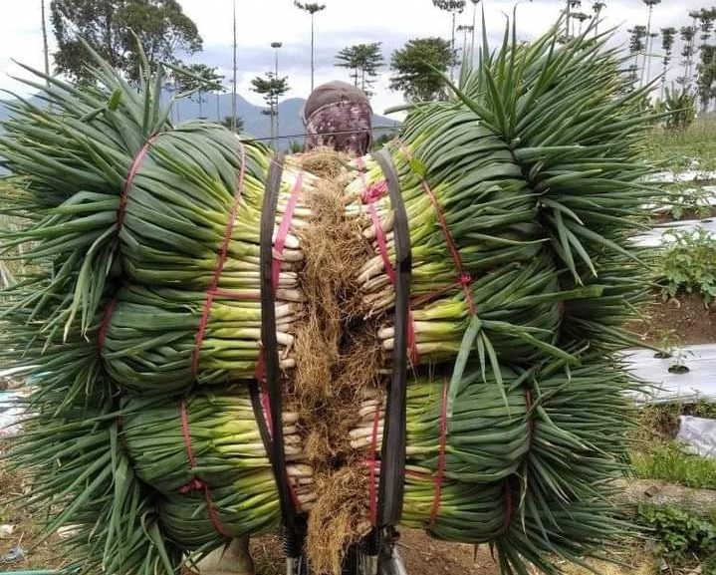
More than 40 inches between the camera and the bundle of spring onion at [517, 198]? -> Yes
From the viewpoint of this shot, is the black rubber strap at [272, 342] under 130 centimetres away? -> No
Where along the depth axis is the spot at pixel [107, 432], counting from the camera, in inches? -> 101.3 inches
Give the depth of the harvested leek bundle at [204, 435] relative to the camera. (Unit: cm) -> 251.7 centimetres
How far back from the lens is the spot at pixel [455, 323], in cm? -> 248.2 centimetres
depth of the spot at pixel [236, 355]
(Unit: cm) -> 248.4 centimetres
